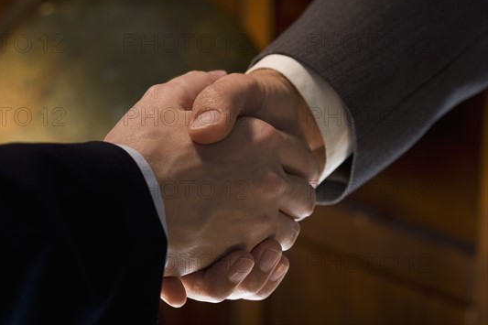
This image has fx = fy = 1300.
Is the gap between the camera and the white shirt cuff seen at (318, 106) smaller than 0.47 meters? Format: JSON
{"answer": false}

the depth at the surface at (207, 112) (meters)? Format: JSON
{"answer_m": 0.674}

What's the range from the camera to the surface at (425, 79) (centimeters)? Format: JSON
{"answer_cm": 73.1}

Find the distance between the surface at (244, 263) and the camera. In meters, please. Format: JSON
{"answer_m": 0.681}

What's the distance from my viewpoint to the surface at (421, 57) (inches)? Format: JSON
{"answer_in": 28.7}

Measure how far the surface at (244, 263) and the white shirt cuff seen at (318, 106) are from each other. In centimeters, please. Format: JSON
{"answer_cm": 10.0}

